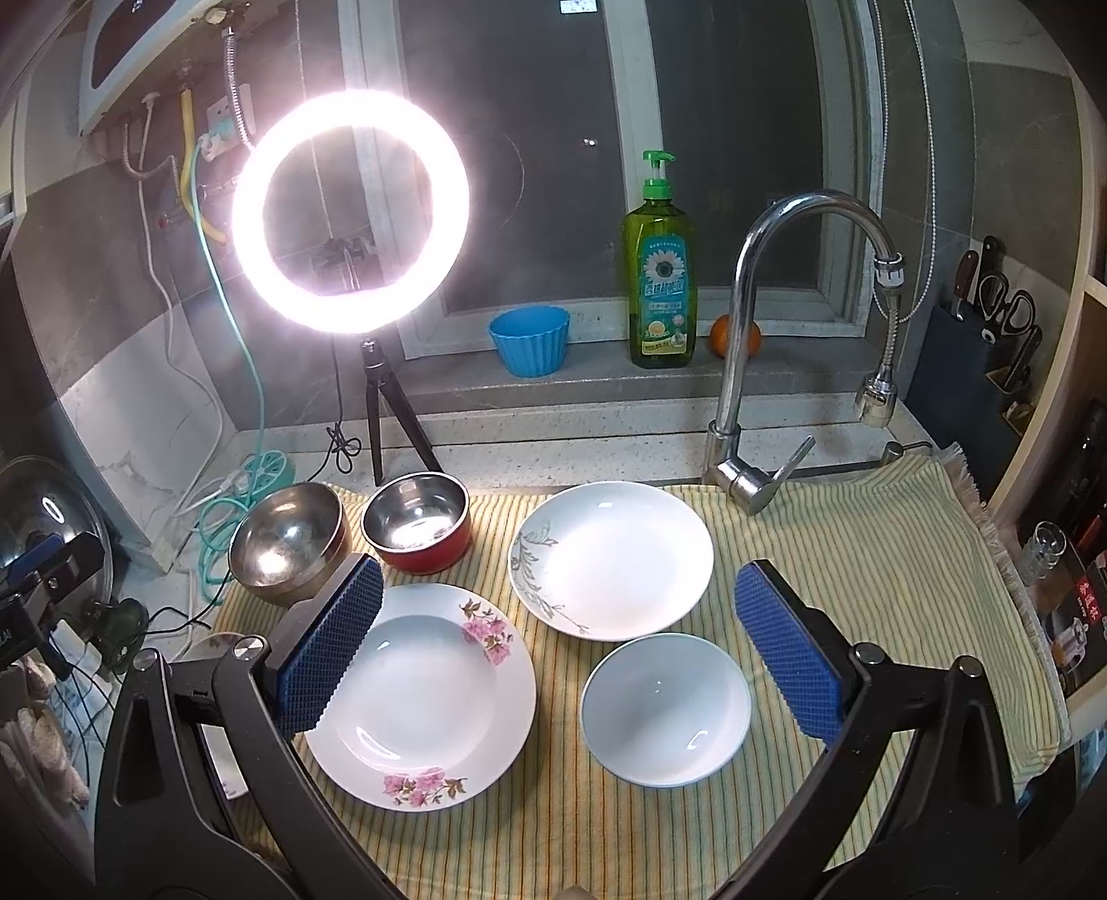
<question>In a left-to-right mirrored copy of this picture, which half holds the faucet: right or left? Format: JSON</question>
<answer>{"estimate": "left"}</answer>
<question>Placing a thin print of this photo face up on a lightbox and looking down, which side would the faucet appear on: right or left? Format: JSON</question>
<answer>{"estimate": "right"}</answer>
